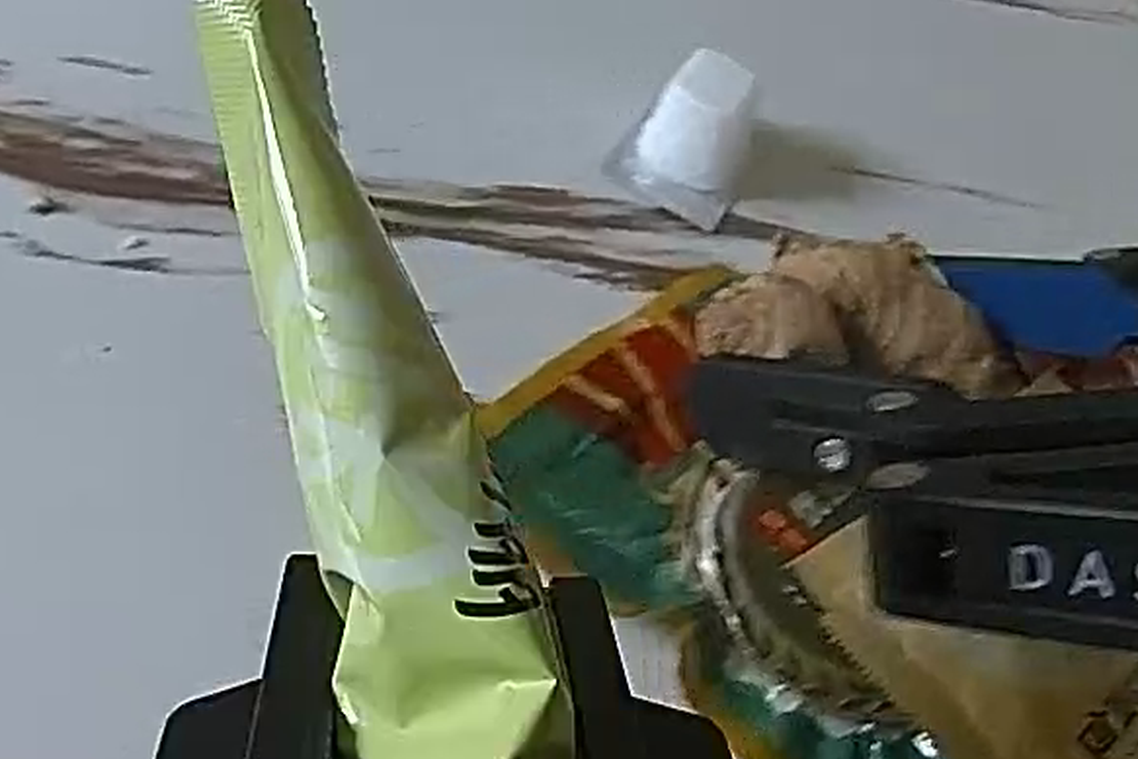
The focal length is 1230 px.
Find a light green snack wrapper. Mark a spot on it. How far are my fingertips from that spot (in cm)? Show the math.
Where the fingertips would meet: at (431, 611), depth ~ 13.1 cm
Light green snack wrapper: at (447, 679), depth ~ 9.0 cm
Forward = object depth - fingertip depth = 9.0 - 13.1 = -4.1 cm
Right of the fingertips ~ 0.1 cm
Down from the fingertips ~ -0.5 cm
Straight-line distance = sqrt(forward**2 + right**2 + down**2) = sqrt((-4.1)**2 + 0.1**2 + (-0.5)**2) = 4.1 cm
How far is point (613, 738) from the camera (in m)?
0.09
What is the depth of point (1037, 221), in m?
0.33
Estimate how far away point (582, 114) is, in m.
0.33
